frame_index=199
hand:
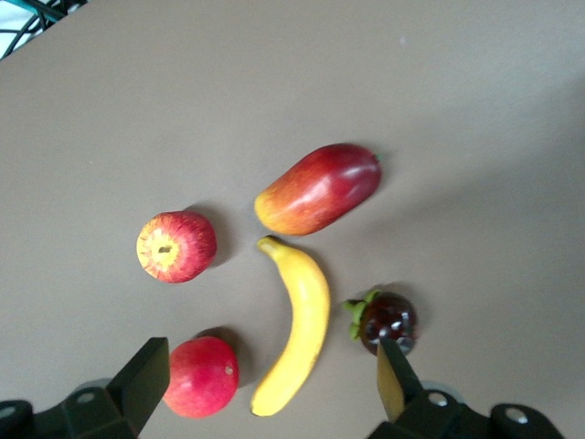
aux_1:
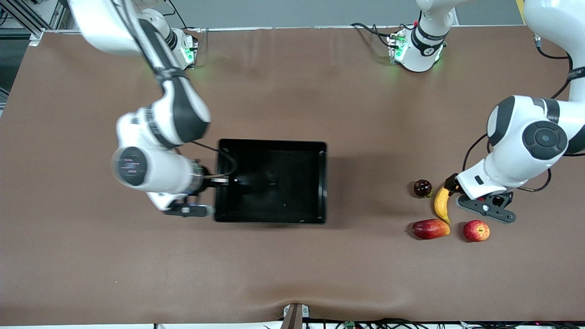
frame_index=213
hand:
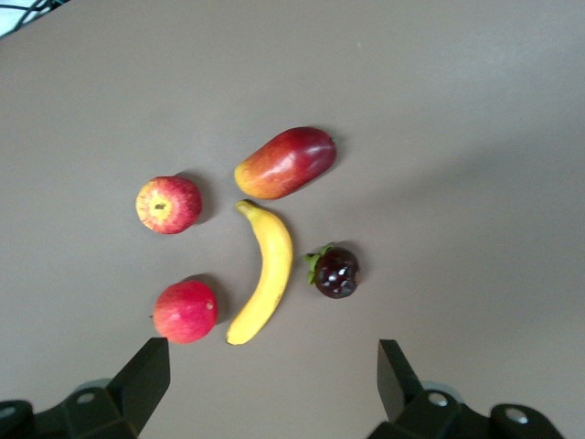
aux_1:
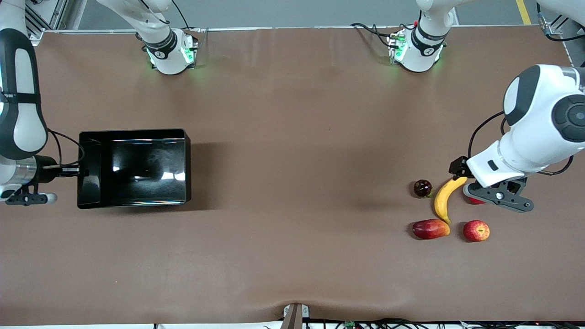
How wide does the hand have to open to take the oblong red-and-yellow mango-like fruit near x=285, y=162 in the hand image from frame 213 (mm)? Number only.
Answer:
62
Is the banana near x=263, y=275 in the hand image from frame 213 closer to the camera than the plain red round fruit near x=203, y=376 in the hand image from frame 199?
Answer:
no
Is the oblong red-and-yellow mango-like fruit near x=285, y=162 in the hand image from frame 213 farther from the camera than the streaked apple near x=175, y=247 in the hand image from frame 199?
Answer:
yes
